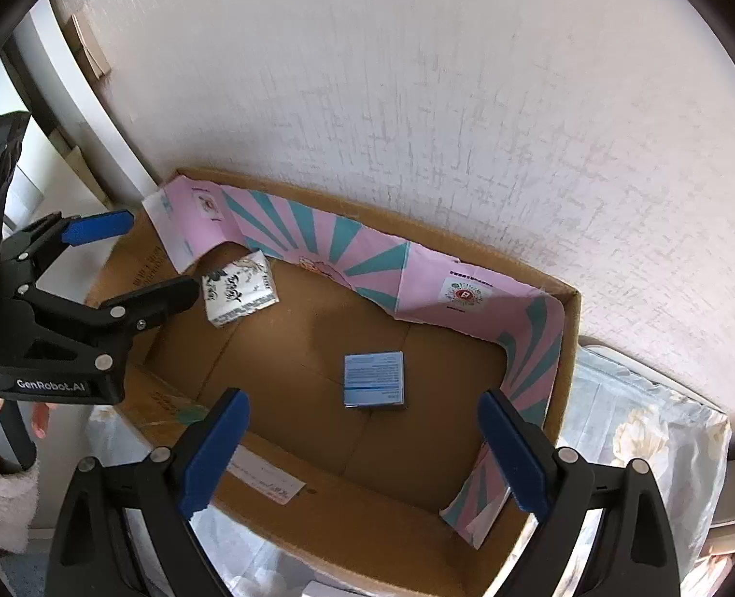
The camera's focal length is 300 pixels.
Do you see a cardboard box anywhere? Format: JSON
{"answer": true}
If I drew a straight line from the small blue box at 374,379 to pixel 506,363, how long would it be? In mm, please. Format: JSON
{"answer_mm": 105}
